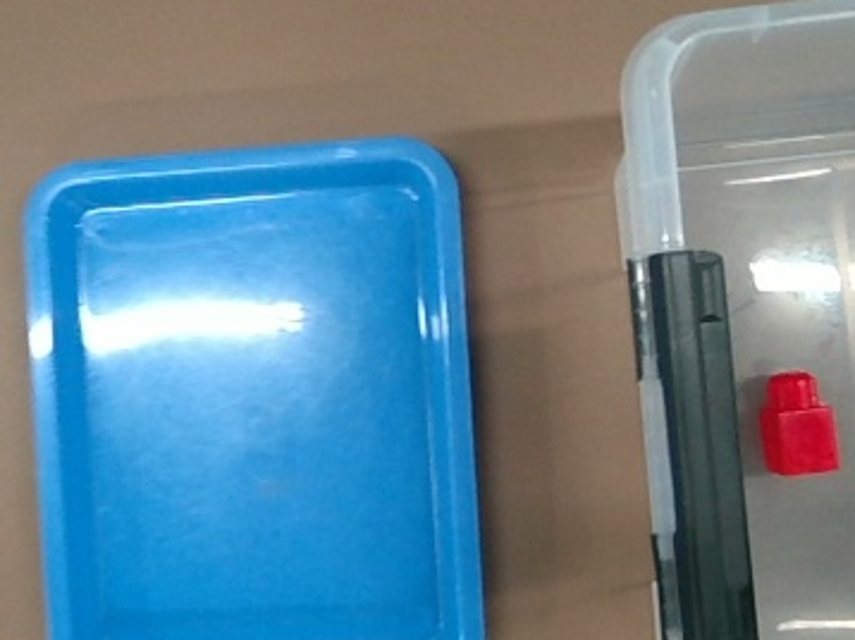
(1) Which of these is longer in real life, the blue tray at (46, 442) or the red block at (801, 423)?
Solution: the blue tray
(2) left or right: which way does the red block at (801, 423) go to reach the blue tray at (46, 442)?
Solution: left
